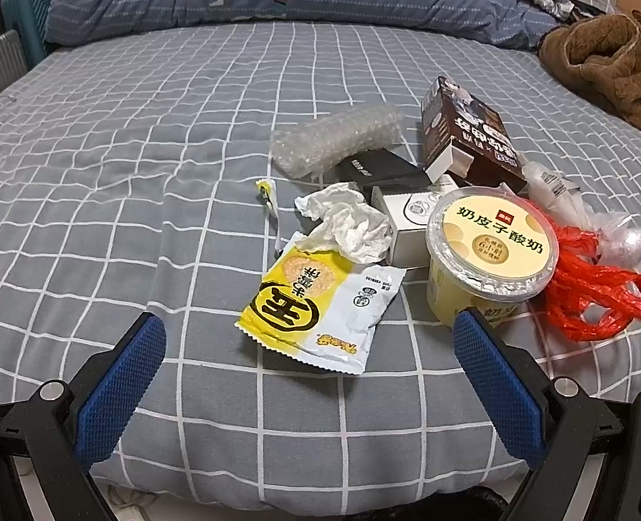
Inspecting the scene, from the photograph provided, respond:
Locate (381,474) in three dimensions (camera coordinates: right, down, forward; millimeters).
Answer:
(38, 130, 187)

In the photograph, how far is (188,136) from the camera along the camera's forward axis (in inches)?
14.54

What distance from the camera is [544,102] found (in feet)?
1.71

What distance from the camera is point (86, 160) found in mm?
338

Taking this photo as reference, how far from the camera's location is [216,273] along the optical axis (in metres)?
0.25

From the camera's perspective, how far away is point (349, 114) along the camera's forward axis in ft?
1.09

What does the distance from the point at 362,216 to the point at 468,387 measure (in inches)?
5.53

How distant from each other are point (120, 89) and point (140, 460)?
22.08 inches

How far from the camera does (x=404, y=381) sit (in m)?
0.21

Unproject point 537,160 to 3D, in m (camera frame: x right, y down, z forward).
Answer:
(0.272, -0.117, 0.373)

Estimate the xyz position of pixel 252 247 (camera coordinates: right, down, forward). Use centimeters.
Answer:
(-5.1, -1.0, 26.8)

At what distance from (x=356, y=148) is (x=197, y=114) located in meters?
0.22

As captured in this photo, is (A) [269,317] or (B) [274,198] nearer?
(A) [269,317]

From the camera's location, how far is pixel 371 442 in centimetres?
19.1

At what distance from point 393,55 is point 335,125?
0.44m

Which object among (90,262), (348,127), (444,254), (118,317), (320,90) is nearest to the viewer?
(444,254)

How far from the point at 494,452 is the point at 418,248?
15.8 centimetres

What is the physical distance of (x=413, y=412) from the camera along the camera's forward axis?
0.650 feet

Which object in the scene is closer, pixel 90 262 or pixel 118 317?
pixel 118 317

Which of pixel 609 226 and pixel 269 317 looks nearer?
pixel 269 317

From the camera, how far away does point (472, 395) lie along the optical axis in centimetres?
20.1

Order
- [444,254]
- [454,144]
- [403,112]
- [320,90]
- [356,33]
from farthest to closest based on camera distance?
1. [356,33]
2. [320,90]
3. [403,112]
4. [454,144]
5. [444,254]

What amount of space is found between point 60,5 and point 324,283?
97.9 centimetres
